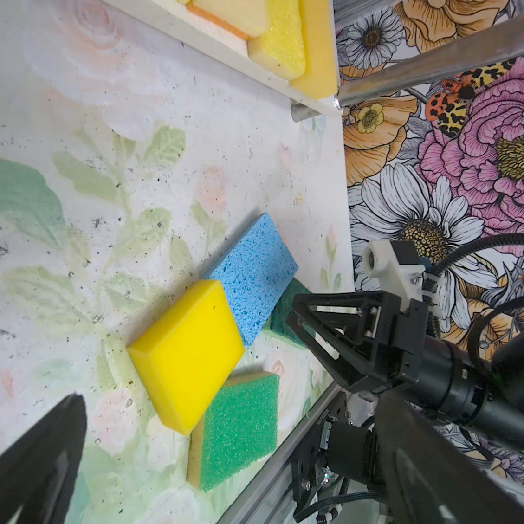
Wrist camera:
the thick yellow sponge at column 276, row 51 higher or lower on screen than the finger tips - higher
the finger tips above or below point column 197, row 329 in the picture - below
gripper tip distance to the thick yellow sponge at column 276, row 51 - 0.247 metres
